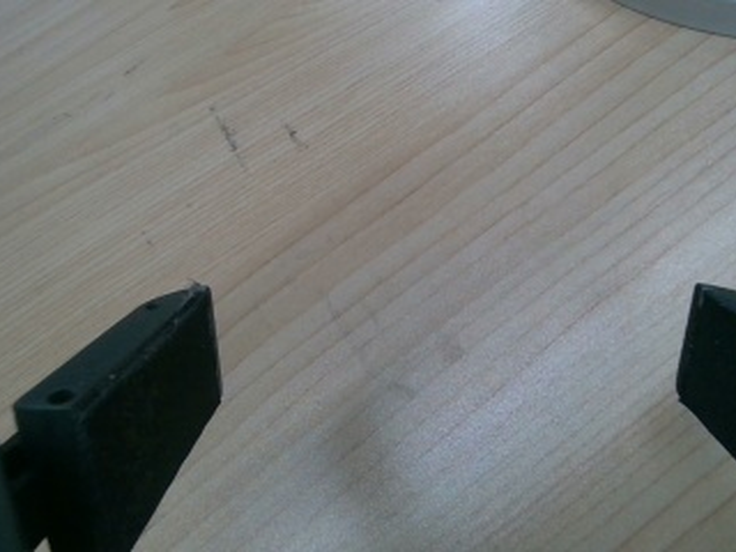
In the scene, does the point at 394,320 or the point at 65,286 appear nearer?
the point at 394,320

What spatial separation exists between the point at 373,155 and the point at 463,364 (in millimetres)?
80

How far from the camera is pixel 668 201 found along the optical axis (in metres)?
0.136

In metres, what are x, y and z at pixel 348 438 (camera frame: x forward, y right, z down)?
(0.133, -0.005, 0.043)

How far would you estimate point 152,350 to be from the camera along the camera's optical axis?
7.4cm

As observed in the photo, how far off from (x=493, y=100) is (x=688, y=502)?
0.426 feet

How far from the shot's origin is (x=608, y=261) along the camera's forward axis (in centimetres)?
13.4

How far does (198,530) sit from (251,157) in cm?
12.4

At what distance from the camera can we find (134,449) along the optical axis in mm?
70

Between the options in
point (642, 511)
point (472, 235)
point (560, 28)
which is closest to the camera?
point (642, 511)

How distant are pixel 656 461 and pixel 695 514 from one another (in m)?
0.012

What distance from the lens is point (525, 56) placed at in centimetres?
17.3

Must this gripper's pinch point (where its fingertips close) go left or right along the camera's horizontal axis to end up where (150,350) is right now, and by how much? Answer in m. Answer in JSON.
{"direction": "left", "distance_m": 0.047}

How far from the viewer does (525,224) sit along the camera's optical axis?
145 mm

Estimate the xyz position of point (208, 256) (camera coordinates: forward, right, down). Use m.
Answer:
(0.173, -0.054, -0.007)

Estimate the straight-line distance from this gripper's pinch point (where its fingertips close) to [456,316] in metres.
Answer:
0.028

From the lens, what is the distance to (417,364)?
0.448 feet

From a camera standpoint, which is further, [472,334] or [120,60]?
[120,60]

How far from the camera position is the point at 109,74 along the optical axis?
23.5 centimetres

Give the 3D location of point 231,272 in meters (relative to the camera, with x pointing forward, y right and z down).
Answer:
(0.168, -0.045, -0.001)

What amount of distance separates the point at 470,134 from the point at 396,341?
0.075 m

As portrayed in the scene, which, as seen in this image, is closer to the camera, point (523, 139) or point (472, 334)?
point (472, 334)

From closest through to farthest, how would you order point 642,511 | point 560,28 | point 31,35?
point 642,511, point 560,28, point 31,35

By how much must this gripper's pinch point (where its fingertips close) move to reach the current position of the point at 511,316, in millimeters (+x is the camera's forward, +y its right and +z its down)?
(22, 24, 3)

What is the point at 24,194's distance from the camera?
214 mm

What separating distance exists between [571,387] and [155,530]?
117 mm

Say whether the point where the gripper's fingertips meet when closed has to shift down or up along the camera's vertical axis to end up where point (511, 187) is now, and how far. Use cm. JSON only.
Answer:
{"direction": "up", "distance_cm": 3.5}
